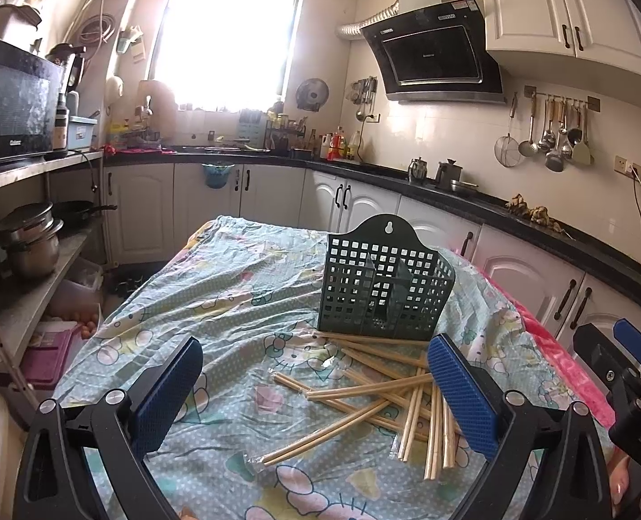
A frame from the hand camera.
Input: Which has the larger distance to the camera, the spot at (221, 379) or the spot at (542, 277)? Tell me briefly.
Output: Farther: the spot at (542, 277)
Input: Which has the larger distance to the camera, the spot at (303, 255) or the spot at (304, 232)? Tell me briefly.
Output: Farther: the spot at (304, 232)
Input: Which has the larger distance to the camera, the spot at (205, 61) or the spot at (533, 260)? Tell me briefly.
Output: Farther: the spot at (205, 61)
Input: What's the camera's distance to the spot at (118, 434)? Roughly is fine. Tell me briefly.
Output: 4cm or so.
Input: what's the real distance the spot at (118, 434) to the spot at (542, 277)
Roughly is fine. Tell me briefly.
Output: Best guess: 90cm.
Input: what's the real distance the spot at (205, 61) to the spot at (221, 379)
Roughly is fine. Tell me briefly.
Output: About 224cm, straight-line.
